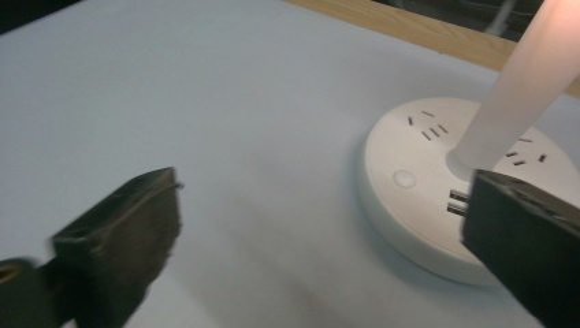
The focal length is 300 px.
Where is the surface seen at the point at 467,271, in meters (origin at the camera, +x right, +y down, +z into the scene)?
(0.084, 0.050, 0.139)

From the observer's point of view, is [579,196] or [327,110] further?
[327,110]

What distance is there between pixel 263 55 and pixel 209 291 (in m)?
0.21

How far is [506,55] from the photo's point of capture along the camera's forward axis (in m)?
0.30

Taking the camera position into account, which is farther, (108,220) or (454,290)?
(454,290)

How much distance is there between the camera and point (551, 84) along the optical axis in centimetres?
10.7

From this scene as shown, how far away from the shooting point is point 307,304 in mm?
152

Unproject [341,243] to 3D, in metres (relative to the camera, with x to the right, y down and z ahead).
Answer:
(0.030, 0.046, 0.171)

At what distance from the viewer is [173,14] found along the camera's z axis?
13.13 inches

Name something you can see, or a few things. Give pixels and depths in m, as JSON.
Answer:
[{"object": "round button", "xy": [402, 179], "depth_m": 0.160}, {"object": "pale stem", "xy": [520, 88], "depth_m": 0.114}]

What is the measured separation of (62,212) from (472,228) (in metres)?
0.22

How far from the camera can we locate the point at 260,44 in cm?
29.2

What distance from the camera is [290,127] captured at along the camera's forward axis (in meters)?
0.23

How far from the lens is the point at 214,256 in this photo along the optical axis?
0.555 feet

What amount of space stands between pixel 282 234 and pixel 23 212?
6.58 inches

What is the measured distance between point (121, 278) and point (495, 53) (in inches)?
14.73

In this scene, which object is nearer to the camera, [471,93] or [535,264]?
[535,264]

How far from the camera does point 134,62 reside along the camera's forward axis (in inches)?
11.11
